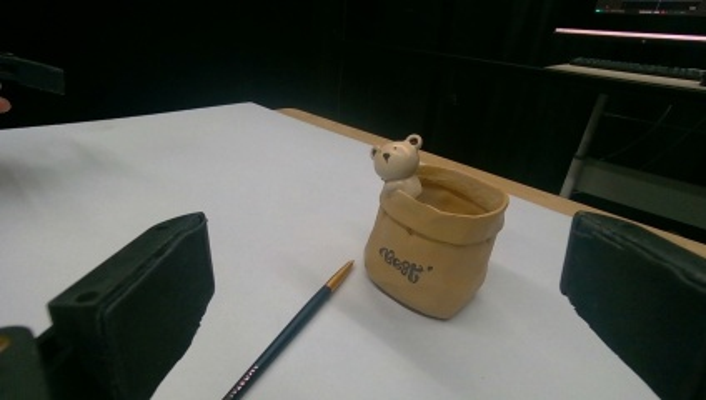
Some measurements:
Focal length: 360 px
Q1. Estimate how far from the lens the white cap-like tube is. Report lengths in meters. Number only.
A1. not in this picture

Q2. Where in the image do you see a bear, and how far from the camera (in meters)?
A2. (398, 164), 0.214 m

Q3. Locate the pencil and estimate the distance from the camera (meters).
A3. (292, 329), 0.210 m

